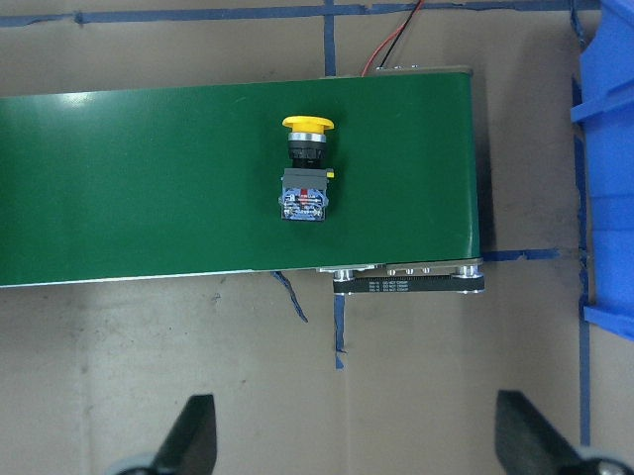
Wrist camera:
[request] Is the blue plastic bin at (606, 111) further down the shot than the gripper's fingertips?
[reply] No
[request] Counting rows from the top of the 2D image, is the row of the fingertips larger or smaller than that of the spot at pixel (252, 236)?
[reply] Larger
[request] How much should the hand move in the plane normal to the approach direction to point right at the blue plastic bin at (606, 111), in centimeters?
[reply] Right by 23 cm, up by 14 cm
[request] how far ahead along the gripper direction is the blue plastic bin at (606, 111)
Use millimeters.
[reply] ~243 mm
